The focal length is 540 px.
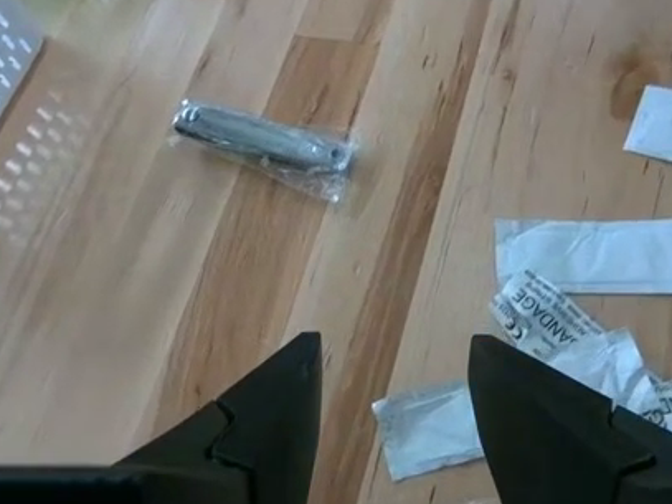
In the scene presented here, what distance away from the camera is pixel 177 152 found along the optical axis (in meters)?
0.25

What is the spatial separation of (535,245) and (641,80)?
0.280 ft

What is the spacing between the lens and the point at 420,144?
0.22 meters

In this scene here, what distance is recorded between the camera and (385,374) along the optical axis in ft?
0.62

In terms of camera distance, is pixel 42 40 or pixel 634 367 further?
pixel 42 40

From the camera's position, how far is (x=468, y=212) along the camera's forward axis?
0.683 feet

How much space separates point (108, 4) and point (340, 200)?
185 millimetres

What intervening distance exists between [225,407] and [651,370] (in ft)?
0.52

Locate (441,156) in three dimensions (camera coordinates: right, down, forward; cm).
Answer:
(4.3, -3.9, 22.0)

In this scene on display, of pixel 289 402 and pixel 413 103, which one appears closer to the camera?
pixel 289 402

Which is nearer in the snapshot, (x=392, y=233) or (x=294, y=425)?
(x=294, y=425)

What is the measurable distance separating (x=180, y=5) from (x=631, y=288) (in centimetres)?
25.3

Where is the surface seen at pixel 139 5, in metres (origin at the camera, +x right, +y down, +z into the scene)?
(-0.104, -0.131, 0.291)

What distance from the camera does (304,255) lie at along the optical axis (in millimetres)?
215

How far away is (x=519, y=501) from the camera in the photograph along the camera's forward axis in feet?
0.27

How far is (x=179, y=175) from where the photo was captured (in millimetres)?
243

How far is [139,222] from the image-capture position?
23.8 cm
